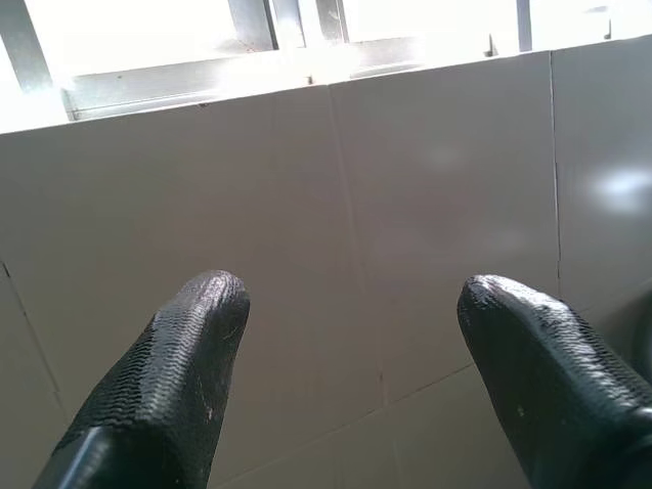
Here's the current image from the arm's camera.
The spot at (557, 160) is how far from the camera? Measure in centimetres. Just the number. 33.4
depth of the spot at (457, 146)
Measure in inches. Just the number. 11.5
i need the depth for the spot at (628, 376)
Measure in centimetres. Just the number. 6.0
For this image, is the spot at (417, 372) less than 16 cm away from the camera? No.
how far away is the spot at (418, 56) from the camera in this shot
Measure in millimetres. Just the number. 355
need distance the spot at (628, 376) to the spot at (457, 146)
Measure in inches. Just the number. 10.0
